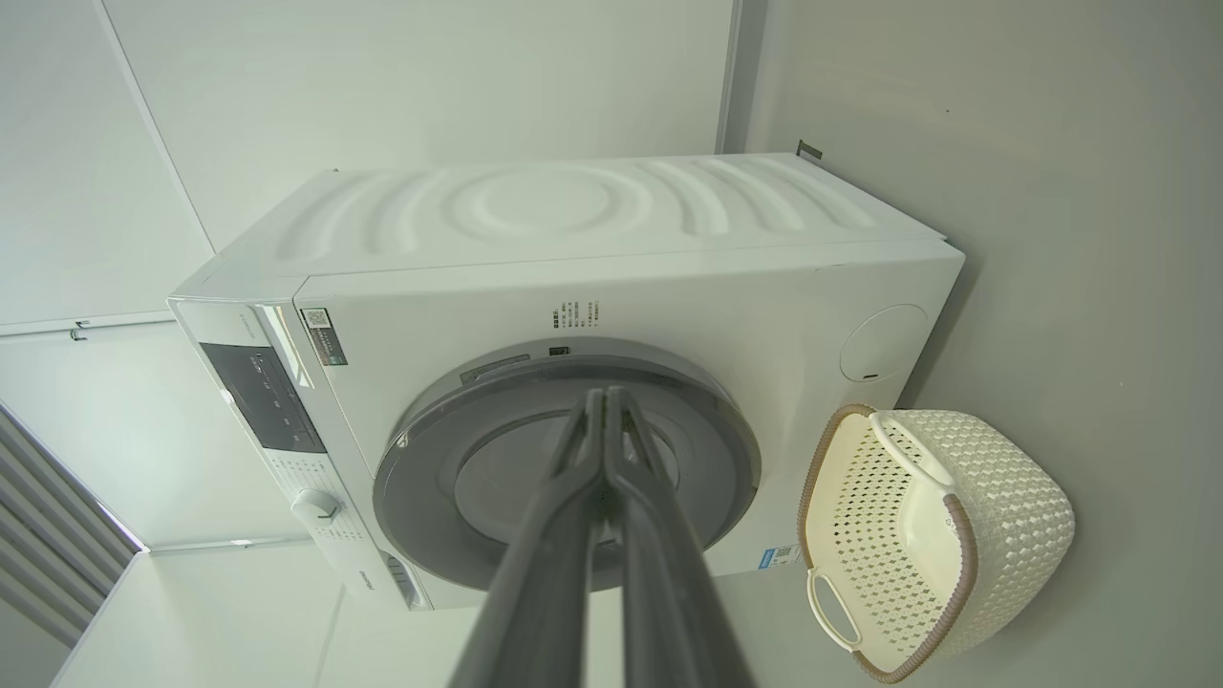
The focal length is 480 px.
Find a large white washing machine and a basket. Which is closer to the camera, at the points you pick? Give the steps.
Large white washing machine: at (409, 318), depth: about 40.1 cm
Basket: at (957, 505), depth: about 33.6 cm
Depths: 33.6 < 40.1
Closer: basket
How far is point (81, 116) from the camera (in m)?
0.754
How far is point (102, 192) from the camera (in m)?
0.818
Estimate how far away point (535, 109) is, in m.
0.850
